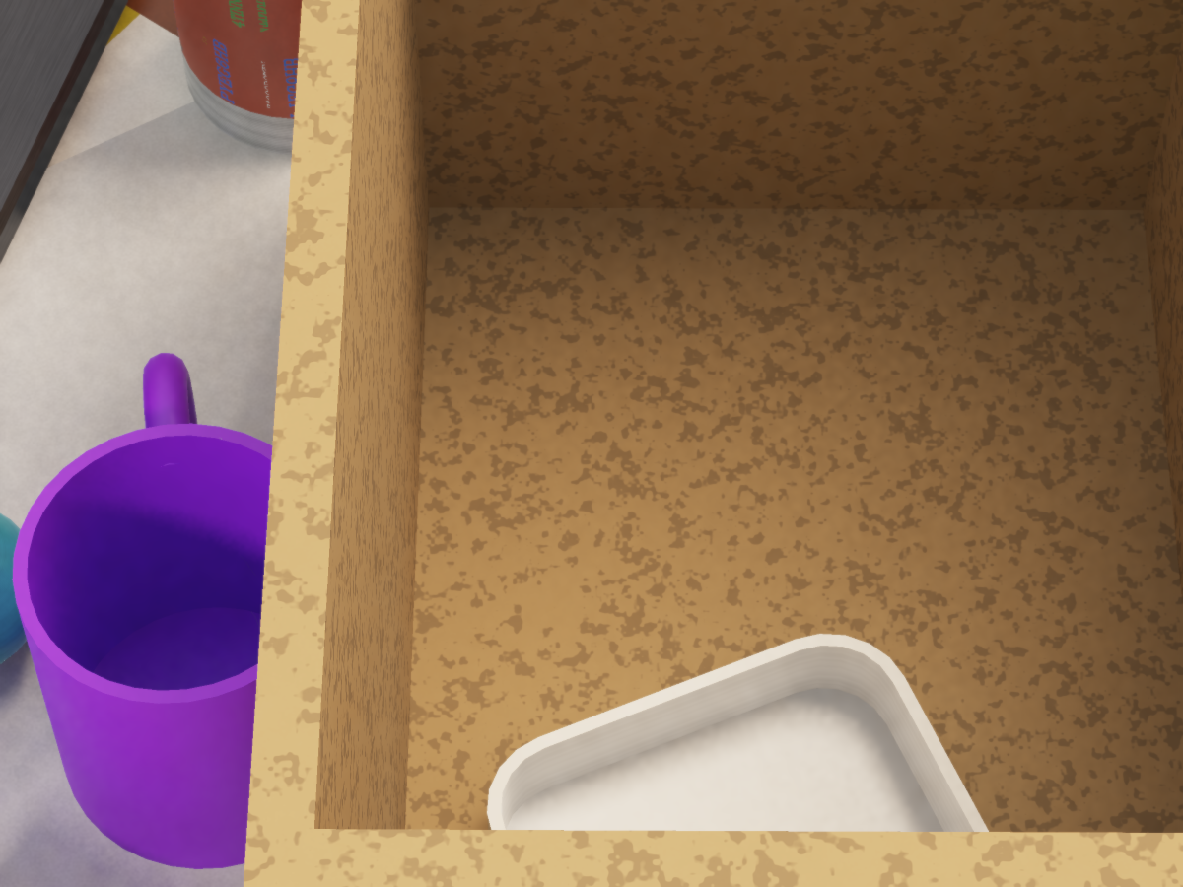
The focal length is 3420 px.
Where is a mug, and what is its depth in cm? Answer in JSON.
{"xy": [153, 616], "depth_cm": 79.4}
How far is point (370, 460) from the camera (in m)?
0.650
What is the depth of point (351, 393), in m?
0.602
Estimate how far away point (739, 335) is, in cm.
84.0
